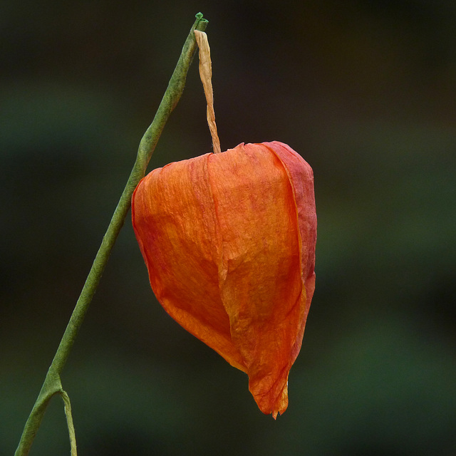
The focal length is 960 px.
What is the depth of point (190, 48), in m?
0.197
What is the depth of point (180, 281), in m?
0.193
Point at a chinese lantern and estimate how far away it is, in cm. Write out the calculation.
Pixel: (234, 256)
Endpoints: (209, 154), (275, 417)
Span in the image = sqrt((275 - 209)**2 + (417 - 154)**2) = 271 px
True span ~ 5.3 cm
Distance from the camera = focal length * true span / span in the image = 960 * 5.3 / 271 = 18.8 cm
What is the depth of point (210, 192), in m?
0.185
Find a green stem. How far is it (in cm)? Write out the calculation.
Pixel: (107, 248)
Endpoints: (26, 454), (200, 13)
Span in the image = sqrt((200 - 26)**2 + (454 - 13)**2) = 474 px
True span ~ 9.8 cm
Distance from the camera = focal length * true span / span in the image = 960 * 9.8 / 474 = 19.8 cm
